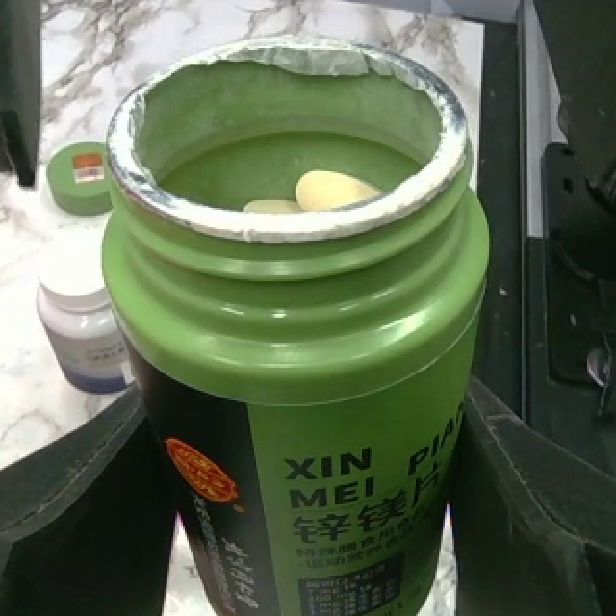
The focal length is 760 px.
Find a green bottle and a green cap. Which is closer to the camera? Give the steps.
Green bottle: at (301, 343), depth ≈ 8.1 cm
Green cap: at (79, 172), depth ≈ 47.5 cm
Depths: 8.1 < 47.5
Closer: green bottle
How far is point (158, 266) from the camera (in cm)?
8.0
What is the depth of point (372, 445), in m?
0.093
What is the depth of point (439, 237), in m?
0.083
